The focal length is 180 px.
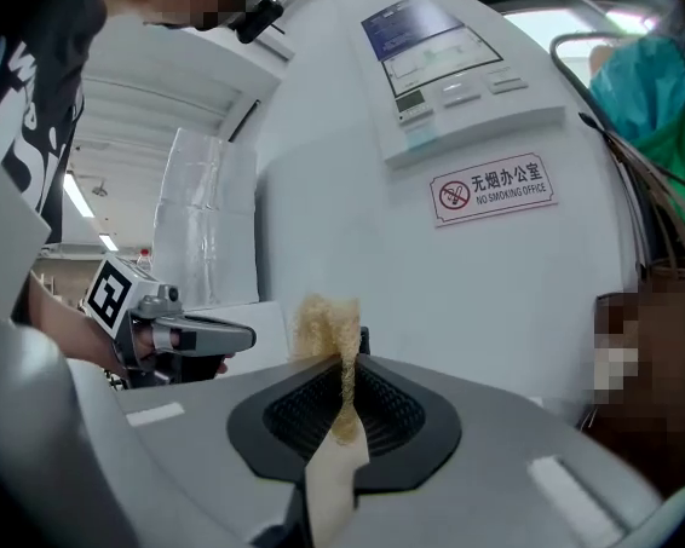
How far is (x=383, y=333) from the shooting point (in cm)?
43.2

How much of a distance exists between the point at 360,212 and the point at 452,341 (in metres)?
0.38

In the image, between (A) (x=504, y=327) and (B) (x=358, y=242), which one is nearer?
(A) (x=504, y=327)

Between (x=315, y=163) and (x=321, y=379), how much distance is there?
2.192 ft

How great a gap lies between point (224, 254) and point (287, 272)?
23.6cm

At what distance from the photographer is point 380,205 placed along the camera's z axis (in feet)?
1.42

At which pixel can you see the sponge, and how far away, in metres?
(327,324), 0.116 metres

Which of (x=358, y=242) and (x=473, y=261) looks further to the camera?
(x=358, y=242)

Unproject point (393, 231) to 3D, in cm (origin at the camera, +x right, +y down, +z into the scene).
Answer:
(12.1, -10.0, 41.4)

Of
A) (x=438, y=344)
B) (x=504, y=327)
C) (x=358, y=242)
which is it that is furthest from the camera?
(x=358, y=242)

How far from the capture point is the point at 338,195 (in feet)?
1.70

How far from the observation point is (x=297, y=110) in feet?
2.20

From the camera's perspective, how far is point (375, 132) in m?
0.43

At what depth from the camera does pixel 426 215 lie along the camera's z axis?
366 mm

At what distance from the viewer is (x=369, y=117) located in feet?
1.44

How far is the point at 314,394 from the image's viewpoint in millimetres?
77

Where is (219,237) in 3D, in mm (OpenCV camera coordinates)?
(-436, -126, 577)

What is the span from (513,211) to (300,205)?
2.012ft
